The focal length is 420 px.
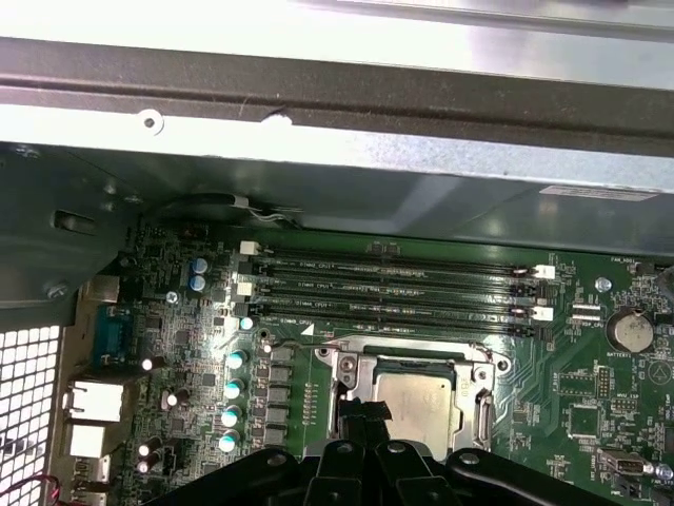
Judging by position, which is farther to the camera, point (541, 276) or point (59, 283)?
point (541, 276)

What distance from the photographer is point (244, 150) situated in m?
0.07

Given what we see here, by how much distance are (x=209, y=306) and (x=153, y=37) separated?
0.17 meters

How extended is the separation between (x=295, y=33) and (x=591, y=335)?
0.24 m

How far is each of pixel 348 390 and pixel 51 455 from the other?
13.6cm

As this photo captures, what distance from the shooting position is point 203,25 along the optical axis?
0.25 m

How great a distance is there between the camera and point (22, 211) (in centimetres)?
11.8

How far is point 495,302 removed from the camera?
21.9cm

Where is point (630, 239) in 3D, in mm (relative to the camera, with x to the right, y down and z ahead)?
(131, -8, 185)

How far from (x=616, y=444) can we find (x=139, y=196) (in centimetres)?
26.3

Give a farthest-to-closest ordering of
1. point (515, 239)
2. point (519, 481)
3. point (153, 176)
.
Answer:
point (515, 239) → point (153, 176) → point (519, 481)

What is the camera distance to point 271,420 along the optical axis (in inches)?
8.25

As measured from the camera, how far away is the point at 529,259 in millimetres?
222

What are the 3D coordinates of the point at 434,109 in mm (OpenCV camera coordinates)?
(17, -26, 73)

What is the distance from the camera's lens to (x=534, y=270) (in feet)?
0.68

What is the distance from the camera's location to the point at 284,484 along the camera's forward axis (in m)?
0.10

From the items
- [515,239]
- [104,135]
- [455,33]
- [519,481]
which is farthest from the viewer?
[455,33]

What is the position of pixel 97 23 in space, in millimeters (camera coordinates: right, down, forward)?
(-147, -144, 252)

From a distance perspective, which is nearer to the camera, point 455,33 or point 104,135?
point 104,135

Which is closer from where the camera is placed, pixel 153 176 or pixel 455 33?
pixel 153 176

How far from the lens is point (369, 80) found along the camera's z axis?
73 mm

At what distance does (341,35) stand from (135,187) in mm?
165

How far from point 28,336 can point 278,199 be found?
114mm
